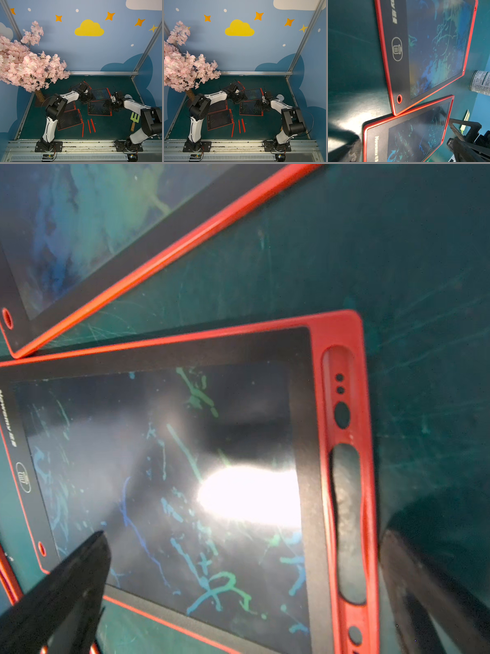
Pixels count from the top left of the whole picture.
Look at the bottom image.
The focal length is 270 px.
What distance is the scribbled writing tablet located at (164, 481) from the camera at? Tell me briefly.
Its depth is about 5.2 inches.

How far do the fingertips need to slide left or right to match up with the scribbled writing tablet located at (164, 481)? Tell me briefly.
About 1.4 inches to the left.

